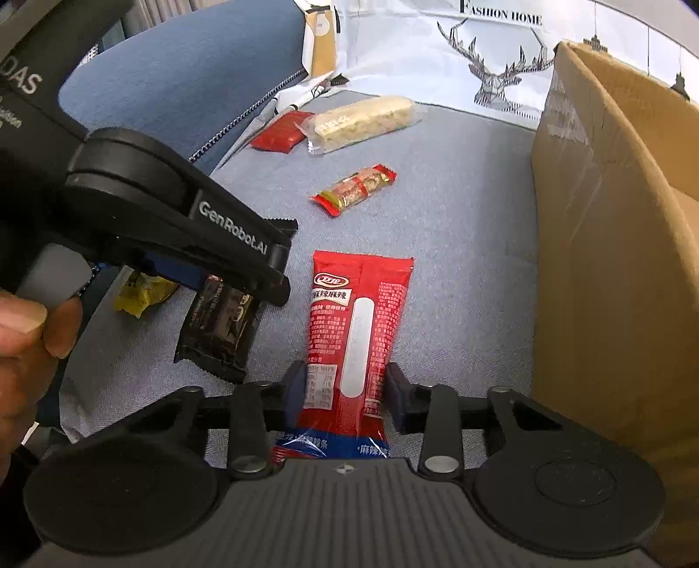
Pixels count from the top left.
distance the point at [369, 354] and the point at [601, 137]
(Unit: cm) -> 15.6 centimetres
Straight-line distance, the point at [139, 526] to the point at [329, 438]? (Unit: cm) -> 9.7 centimetres
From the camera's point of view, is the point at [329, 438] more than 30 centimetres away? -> no
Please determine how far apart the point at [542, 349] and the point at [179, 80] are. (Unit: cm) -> 34.5 centimetres
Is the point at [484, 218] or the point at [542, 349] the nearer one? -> the point at [542, 349]
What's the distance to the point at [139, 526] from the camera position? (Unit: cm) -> 3.4 centimetres
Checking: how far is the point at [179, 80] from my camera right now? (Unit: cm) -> 21.6 centimetres
